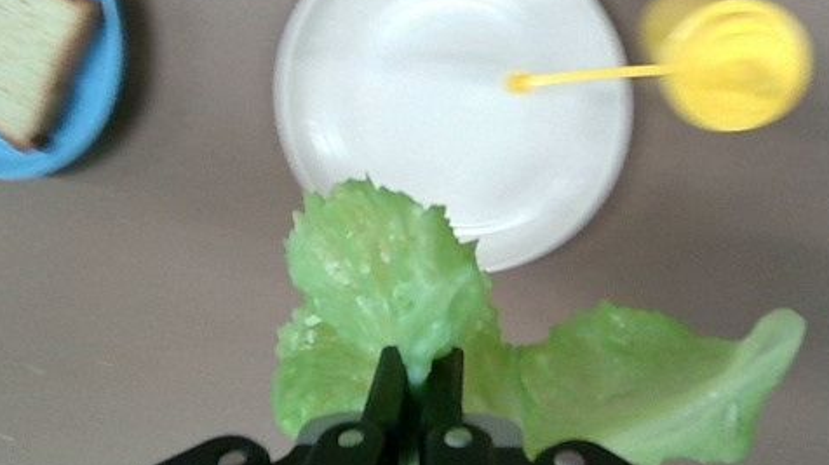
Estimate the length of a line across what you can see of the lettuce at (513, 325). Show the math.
Physical span: about 12.2 cm
Edge pixels: (306, 305), (795, 353)
Apparent span = sqrt((795 - 306)^2 + (353 - 305)^2) = 491 px
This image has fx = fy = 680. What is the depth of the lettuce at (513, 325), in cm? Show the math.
Depth = focal length * physical span / apparent span = 680 * 12.2 / 491 = 16.9 cm
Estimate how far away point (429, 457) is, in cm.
11.2
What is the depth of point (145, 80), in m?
0.434
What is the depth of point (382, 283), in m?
0.157
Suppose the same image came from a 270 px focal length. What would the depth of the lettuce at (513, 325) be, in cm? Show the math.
Depth = focal length * physical span / apparent span = 270 * 12.2 / 491 = 6.7 cm
